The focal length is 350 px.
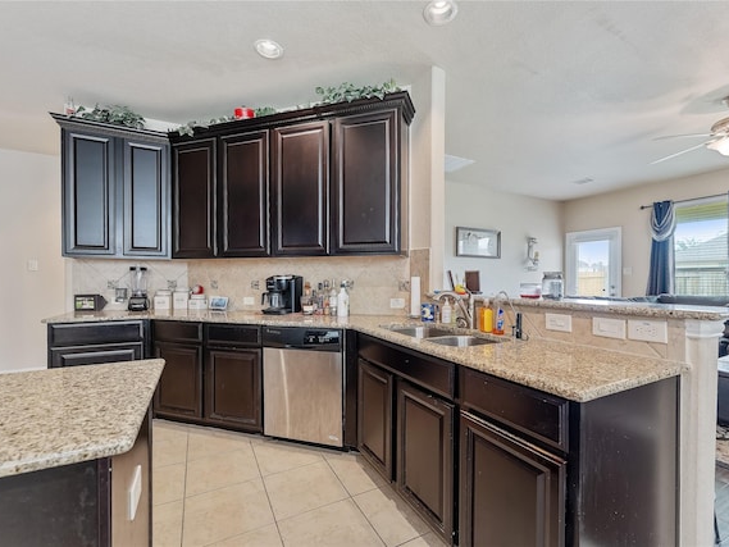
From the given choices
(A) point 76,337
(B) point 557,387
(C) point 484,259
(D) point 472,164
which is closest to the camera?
(B) point 557,387

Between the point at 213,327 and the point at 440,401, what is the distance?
192 centimetres

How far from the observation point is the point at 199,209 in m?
3.21

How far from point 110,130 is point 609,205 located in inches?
293

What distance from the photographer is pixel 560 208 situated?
712 cm

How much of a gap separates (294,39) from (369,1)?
1.90 ft

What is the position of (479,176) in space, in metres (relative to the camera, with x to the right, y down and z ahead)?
(1.80, -1.52, 5.45)

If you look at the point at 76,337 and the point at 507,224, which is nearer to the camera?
the point at 76,337

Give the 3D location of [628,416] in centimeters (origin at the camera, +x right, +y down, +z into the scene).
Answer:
(92, 50, 121)

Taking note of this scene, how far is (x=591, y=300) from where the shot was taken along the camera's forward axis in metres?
1.99

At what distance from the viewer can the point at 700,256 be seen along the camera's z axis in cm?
520

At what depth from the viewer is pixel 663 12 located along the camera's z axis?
6.58ft

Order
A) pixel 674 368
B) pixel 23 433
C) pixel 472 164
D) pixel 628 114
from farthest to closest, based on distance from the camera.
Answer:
pixel 472 164
pixel 628 114
pixel 674 368
pixel 23 433

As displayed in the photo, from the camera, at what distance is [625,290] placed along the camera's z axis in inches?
240

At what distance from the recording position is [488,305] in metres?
2.12

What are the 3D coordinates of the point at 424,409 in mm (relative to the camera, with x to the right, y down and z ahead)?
(294, 660, 1701)

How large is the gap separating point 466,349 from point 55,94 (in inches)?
150

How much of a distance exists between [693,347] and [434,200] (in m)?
1.71

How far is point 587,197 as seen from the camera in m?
6.72

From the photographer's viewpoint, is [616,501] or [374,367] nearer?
[616,501]

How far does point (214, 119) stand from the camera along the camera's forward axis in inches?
130

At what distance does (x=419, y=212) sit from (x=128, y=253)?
2.60m
